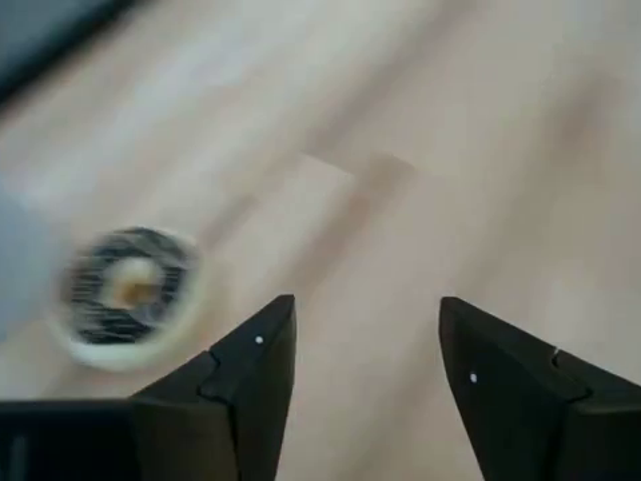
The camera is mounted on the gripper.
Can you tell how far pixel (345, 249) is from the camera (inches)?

~9.8 in

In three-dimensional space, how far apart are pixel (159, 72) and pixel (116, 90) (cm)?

~3.6 cm

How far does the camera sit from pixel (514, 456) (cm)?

~7.0 cm

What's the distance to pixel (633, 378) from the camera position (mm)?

~197 mm

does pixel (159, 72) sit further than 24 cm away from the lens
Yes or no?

Yes

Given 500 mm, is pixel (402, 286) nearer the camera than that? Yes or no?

Yes

